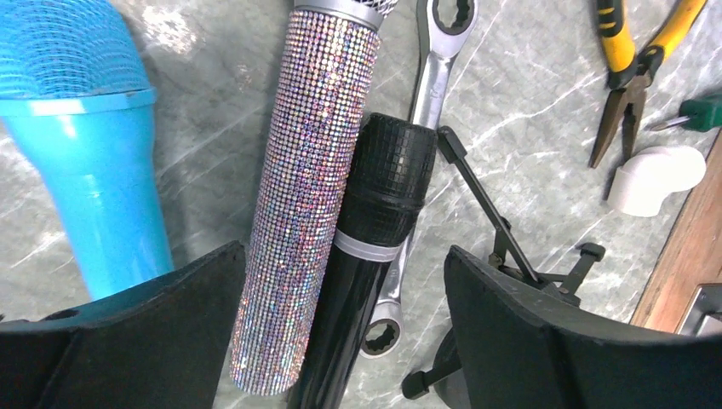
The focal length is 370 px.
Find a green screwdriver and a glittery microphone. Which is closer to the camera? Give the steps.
Green screwdriver: pixel (700, 110), depth ≈ 28.6 cm
Glittery microphone: pixel (332, 37), depth ≈ 14.4 cm
Depths: 14.4 < 28.6
Closer to the camera: glittery microphone
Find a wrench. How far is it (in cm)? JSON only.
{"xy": [442, 38], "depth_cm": 19.3}
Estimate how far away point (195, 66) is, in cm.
16.4
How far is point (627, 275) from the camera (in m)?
0.353
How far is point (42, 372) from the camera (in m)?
0.055
